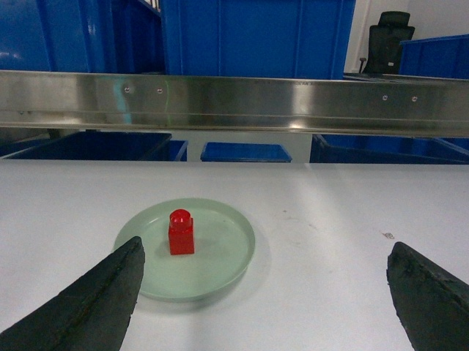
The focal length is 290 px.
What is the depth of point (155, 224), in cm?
42.8
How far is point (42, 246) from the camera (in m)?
0.39
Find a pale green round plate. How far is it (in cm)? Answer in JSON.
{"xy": [223, 233], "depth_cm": 41.7}
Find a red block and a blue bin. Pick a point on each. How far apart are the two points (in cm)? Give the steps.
Red block: at (181, 222), depth ≈ 36.0 cm
Blue bin: at (233, 38), depth ≈ 48.8 cm
Difference across the image ≈ 29.8 cm
Depth difference = 48.8 − 36.0 = 12.8 cm
Distance = √(difference across the image² + depth difference²) = √(29.8² + 12.8²) = 32.4 cm
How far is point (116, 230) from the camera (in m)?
0.42
